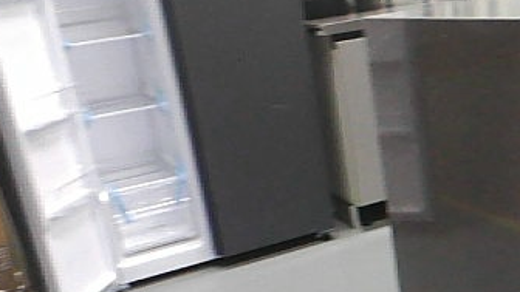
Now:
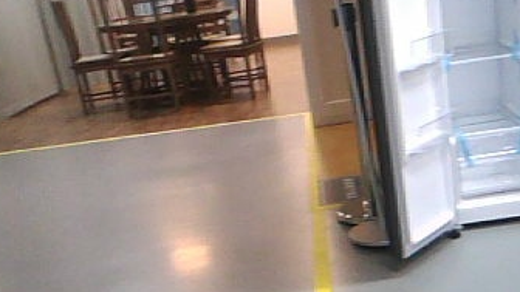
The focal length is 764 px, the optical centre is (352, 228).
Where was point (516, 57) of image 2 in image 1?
[161, 108]
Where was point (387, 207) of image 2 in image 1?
[34, 278]
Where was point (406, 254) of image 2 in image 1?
out of view
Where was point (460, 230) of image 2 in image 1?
[127, 290]
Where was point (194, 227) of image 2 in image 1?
out of view
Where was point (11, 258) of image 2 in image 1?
out of view
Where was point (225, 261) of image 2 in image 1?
out of view
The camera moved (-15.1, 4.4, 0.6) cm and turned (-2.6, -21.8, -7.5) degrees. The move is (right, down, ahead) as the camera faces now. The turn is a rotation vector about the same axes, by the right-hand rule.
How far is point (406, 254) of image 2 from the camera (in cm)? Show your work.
Same point in image 1: out of view, so can't triangulate
Estimated depth ≈ 257.1 cm
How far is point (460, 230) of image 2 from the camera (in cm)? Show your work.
Same point in image 1: (127, 290)
Lens distortion: small
Without the rotation = (127, 290) rotated by (2.6, 21.8, 7.5) degrees = (420, 243)
Disparity in x = 420 − 460 = -40 px
Pixels from centre = 420 − 352 = 68 px
Depth = (focal length × move right − pixels from centre × move ahead) / disparity = (764 × (-15.1) − 68 × 0.6) / (-40) = (-11536.4 − 40.8) / (-40) = -11577.2 / (-40) = 289.4 cm
